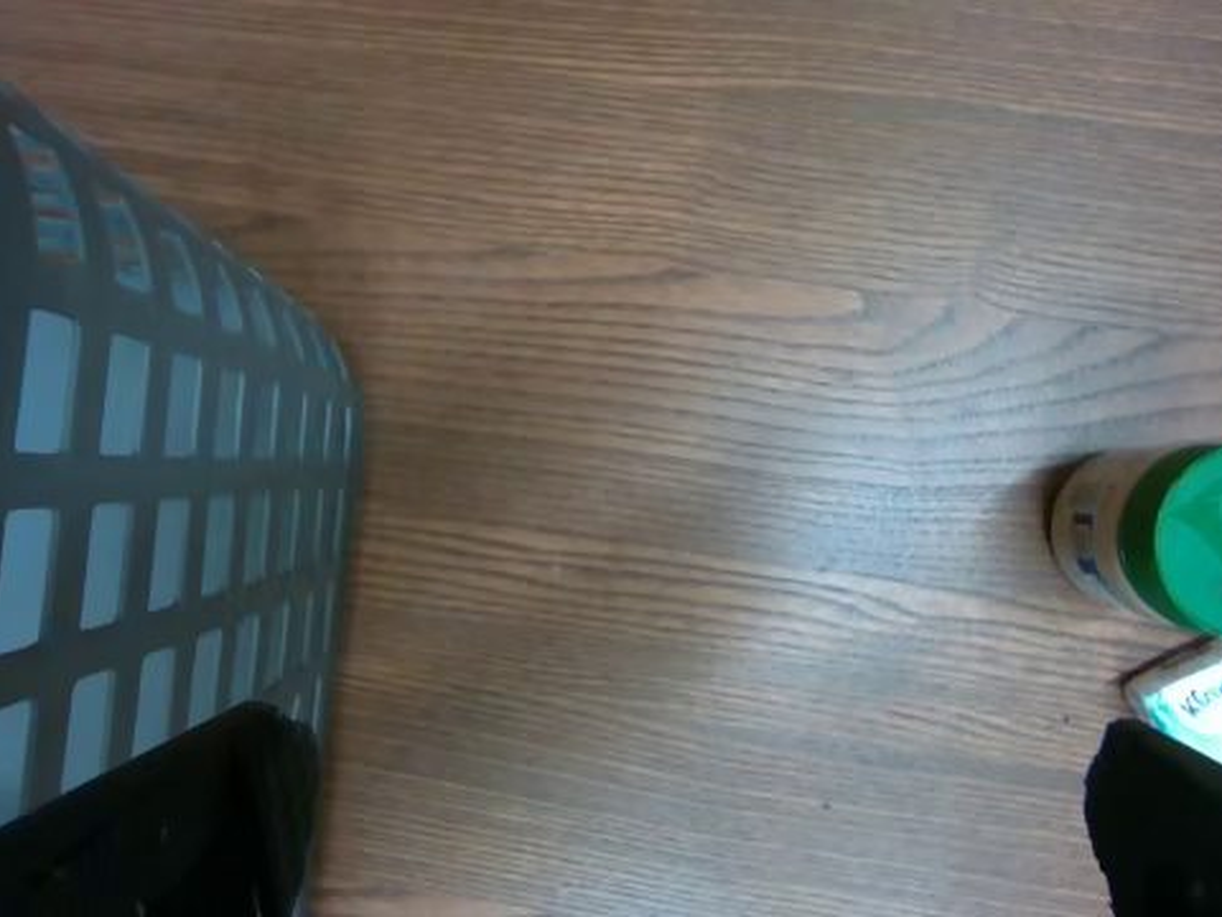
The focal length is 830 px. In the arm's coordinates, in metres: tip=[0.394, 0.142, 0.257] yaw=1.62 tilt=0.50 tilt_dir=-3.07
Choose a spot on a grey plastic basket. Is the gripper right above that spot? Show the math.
Grey plastic basket: pixel (120, 398)
Going straight down, the gripper lands at: (695, 566)
Offset right in the image ≈ -0.122 m
Offset up in the image ≈ 0.049 m
Image right, in the arm's axes = (cos(yaw), sin(yaw)) = (cos(1.62), sin(1.62)) = (-0.049, 0.999)
Image up, in the arm's axes = (-sin(yaw), cos(yaw)) = (-0.999, -0.049)
Move = offset right × image right + offset up × image up = -0.122 × (-0.049, 0.999) + 0.049 × (-0.999, -0.049) = (-0.043, -0.124) m
New position = tip + move = (0.394, 0.142) + (-0.043, -0.124) = (0.351, 0.018) m
Distance to move = √((-0.043)² + (-0.124)²) = 0.131 m
Lined up (within 0.02 m)? 0.131 ≥ 0.02, so no
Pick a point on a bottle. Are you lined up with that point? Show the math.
Bottle: pixel (1202, 531)
Going straight down, the gripper lands at: (695, 566)
Offset right in the image ≈ 0.167 m
Offset up in the image ≈ 0.020 m
Image right, in the arm's axes = (cos(yaw), sin(yaw)) = (cos(1.62), sin(1.62)) = (-0.049, 0.999)
Image up, in the arm's axes = (-sin(yaw), cos(yaw)) = (-0.999, -0.049)
Move = offset right × image right + offset up × image up = 0.167 × (-0.049, 0.999) + 0.020 × (-0.999, -0.049) = (-0.028, 0.166) m
New position = tip + move = (0.394, 0.142) + (-0.028, 0.166) = (0.366, 0.308) m
Distance to move = √((-0.028)² + 0.166²) = 0.168 m
Lined up (within 0.02 m)? 0.168 ≥ 0.02, so no
